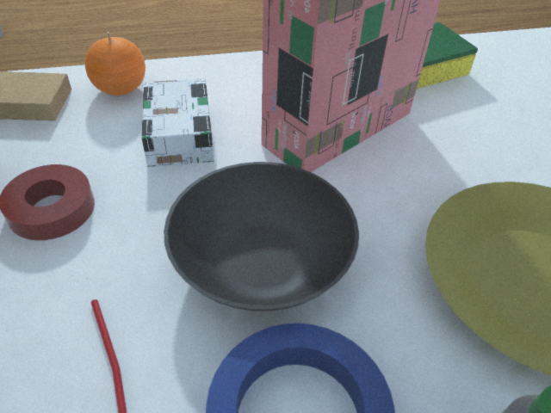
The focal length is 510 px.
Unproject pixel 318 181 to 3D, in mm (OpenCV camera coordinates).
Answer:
(35, -20, 411)

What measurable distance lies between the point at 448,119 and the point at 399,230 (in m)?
0.18

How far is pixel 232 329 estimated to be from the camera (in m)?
0.36

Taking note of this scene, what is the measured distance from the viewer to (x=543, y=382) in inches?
13.36

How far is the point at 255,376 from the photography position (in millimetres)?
329

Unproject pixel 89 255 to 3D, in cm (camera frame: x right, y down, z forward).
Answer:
(-14.6, 3.9, 40.0)

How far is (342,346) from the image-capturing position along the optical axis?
0.33 metres

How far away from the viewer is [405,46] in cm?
46.0

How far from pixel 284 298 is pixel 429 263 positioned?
111mm

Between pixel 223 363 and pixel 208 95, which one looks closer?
pixel 223 363

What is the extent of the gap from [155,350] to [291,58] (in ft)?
0.79

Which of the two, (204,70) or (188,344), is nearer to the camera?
(188,344)

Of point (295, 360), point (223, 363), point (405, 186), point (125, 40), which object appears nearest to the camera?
point (223, 363)

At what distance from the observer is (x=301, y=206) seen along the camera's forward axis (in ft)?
1.38

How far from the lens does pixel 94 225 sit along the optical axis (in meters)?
0.42

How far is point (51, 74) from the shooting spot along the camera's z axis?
1.770ft

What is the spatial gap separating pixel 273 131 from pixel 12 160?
245 millimetres
